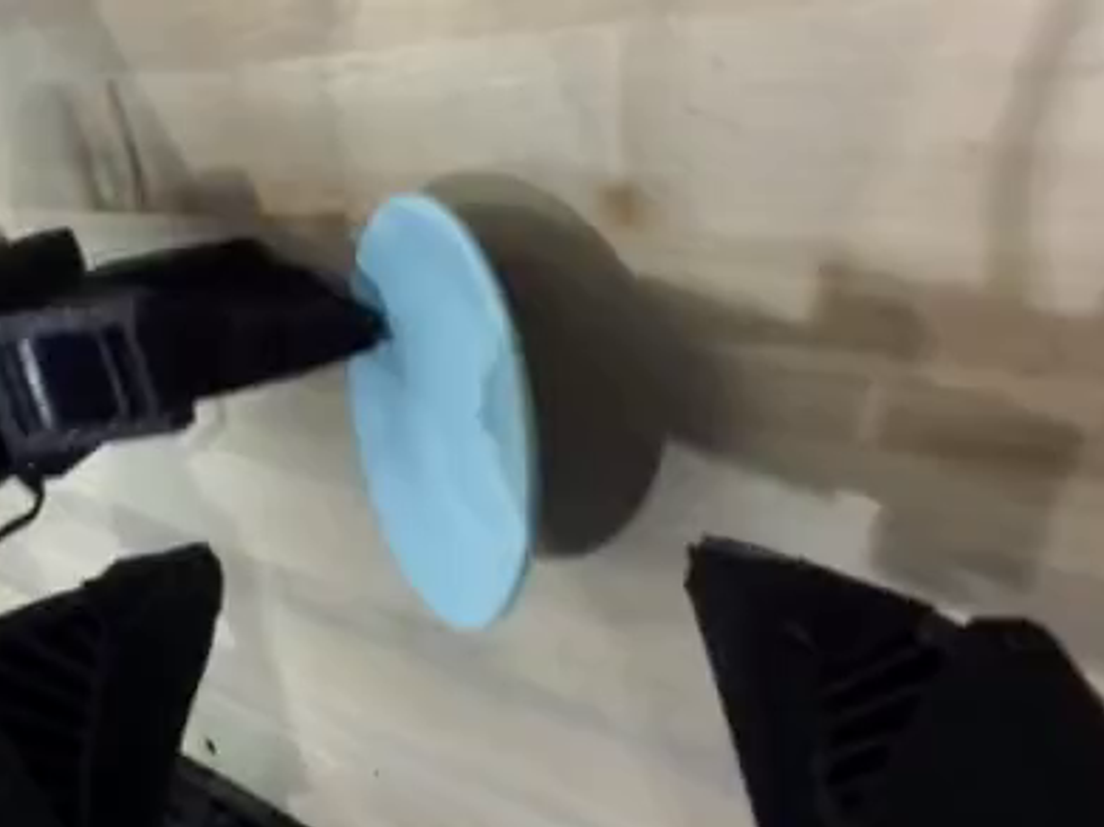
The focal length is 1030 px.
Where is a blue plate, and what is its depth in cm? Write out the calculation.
Location: (444, 424)
Edges: (411, 194), (473, 627)
Size in the image = sqrt((473 - 411)**2 + (627 - 194)**2) = 437 px
Real size ~ 11.3 cm
Distance from the camera = focal length * real size / size in the image = 1030 * 11.3 / 437 = 26.6 cm
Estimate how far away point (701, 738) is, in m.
0.296
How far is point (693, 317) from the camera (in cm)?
24.3
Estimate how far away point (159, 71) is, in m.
0.335
